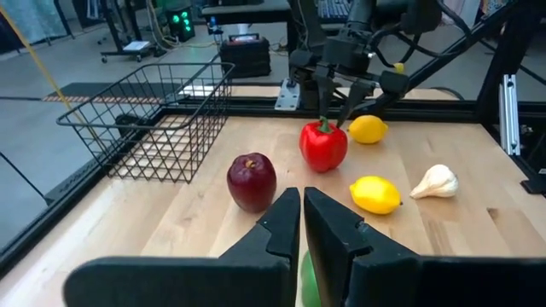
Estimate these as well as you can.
Gust hitting the lemon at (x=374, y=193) on its centre-facing side: would it move right or left in the photo?
Answer: right
When the lemon is dragged toward the photo's centre, which side of it leads, right or left?
Answer: left
